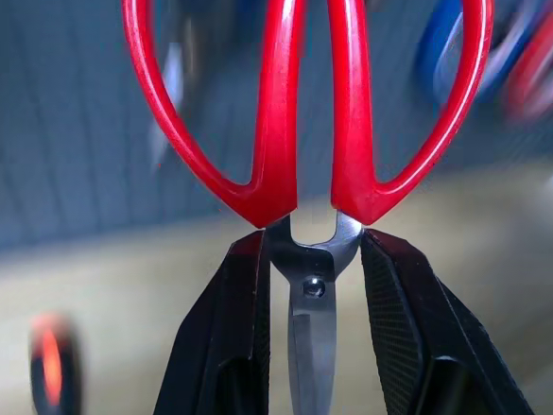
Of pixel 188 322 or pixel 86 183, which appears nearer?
pixel 188 322

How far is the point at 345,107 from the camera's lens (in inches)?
3.26

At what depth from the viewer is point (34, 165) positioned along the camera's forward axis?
0.828 feet

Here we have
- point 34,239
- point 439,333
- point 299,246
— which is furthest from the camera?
point 34,239

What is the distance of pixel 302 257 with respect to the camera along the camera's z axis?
0.098 m

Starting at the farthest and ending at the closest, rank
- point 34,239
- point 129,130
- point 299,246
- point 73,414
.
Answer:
point 34,239, point 129,130, point 73,414, point 299,246

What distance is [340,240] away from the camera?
9.8 centimetres

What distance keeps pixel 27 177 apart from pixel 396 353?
10.77 inches

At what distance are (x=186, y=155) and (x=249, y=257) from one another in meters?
0.028

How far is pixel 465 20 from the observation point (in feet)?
0.279

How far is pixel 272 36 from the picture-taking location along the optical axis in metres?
0.077

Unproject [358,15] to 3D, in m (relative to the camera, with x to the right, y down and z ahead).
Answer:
(0.017, -0.040, 0.078)

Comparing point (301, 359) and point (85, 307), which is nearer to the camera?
point (301, 359)

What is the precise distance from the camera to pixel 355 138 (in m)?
0.084

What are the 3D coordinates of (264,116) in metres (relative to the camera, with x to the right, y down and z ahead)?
(-0.003, -0.020, 0.082)

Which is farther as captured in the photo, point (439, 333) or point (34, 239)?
point (34, 239)

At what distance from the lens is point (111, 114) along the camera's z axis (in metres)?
0.246

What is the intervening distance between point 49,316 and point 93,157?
0.113 m

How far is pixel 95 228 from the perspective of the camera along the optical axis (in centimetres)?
31.4

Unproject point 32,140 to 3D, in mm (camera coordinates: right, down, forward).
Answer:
(-156, -43, 239)

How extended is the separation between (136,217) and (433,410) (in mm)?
303

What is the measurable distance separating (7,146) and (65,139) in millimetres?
33

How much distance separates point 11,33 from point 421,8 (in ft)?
0.877
